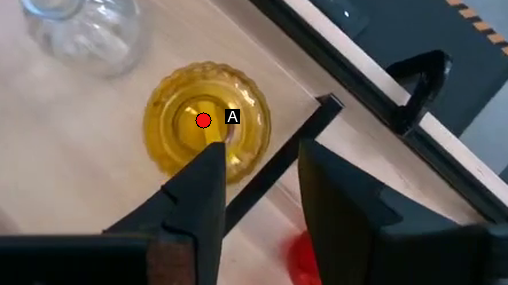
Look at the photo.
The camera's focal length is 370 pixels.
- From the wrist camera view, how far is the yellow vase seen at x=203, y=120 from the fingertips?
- 6.3 cm
